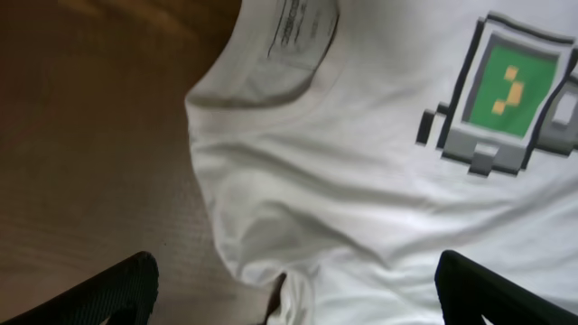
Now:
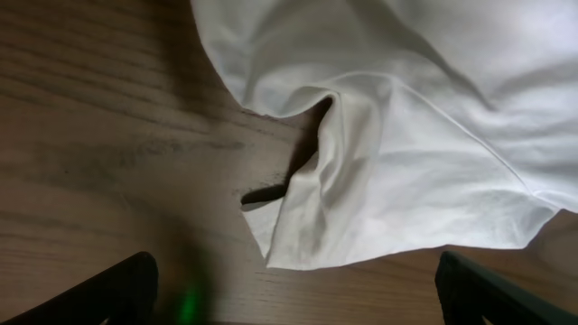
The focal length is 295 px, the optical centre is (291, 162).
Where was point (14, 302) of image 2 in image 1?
out of view
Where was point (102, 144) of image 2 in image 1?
hidden
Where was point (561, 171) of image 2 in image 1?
hidden
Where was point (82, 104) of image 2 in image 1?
hidden
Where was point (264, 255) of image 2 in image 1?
out of view
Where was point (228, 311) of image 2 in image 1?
out of view
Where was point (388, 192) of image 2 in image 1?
out of view
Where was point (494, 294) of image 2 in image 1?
on the gripper
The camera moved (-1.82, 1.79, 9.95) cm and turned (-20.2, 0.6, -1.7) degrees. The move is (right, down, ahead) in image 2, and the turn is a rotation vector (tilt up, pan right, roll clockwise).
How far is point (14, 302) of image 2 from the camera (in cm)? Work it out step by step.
Same point in image 1: out of view, so can't triangulate
Depth: about 19.6 cm
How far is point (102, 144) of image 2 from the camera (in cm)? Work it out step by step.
Same point in image 1: hidden, so can't triangulate
Depth: about 14.1 cm
